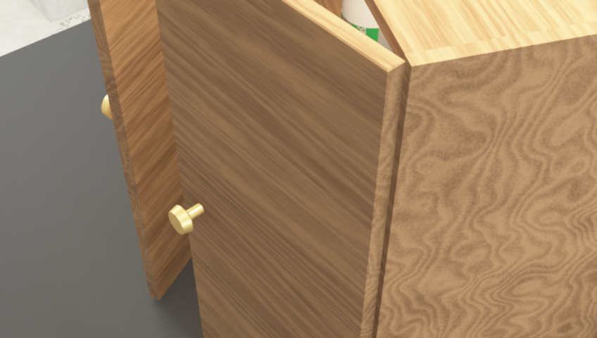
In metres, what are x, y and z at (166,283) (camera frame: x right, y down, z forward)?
(-0.167, 0.145, 1.055)

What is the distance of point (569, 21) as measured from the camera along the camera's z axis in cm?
48.4

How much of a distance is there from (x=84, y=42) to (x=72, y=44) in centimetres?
2.1

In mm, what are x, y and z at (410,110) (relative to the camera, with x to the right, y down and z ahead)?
(64, -34, 479)

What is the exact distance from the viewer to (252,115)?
0.602 meters

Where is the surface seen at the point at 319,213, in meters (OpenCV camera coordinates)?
(0.015, 0.032, 0.596)

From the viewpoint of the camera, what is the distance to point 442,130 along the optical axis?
1.636ft

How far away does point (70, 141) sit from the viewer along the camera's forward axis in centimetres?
125.7

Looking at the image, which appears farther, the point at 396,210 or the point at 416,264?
the point at 416,264

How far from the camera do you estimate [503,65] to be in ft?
1.552

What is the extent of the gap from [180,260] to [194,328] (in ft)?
0.306

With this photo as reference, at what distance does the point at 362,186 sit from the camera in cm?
53.2

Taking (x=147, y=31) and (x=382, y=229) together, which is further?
(x=147, y=31)

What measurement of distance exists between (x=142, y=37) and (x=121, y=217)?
404 millimetres

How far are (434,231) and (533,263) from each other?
11.2 centimetres

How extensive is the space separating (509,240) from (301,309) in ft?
0.636

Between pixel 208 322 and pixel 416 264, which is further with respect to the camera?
pixel 208 322

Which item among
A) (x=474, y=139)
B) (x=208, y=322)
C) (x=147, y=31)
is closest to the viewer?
(x=474, y=139)

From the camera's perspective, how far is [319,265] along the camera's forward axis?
63.7cm

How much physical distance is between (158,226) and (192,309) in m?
0.132

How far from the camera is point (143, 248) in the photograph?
0.983 m

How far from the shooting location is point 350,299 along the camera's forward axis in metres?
0.625

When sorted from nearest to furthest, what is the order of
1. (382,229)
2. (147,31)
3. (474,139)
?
1. (474,139)
2. (382,229)
3. (147,31)
